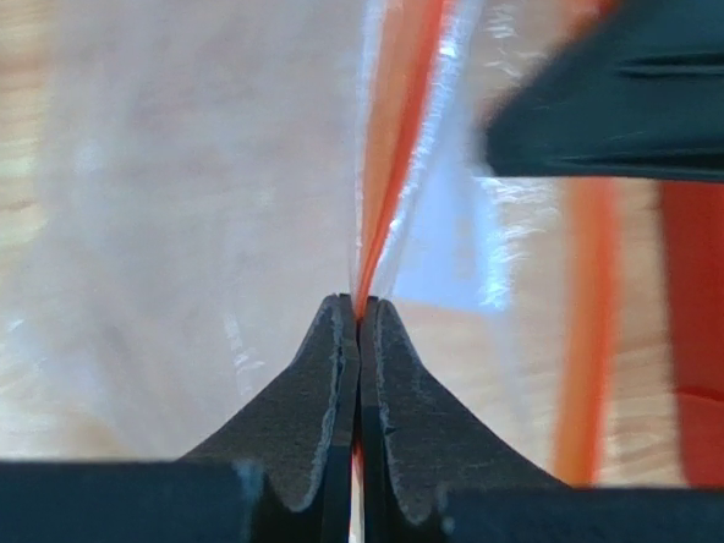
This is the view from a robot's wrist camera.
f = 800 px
The surface at 596,247 to the surface at 426,259, how far? [cm]
10.1 centimetres
Does the surface at 524,251 appear deeper in the image than the surface at 75,443? Answer yes or no.
Yes
How far would I have to move to get from the surface at 478,84 to the surface at 187,373 in a straight line? [cm]
20.4 centimetres
I want to know how far the surface at 75,443 is from the surface at 524,251. [cm]
23.6 centimetres
By what amount is the surface at 596,247 deeper than the surface at 187,373? [cm]
6.9 centimetres
From the camera, how far is the surface at 478,84? [cm]
40.7 centimetres
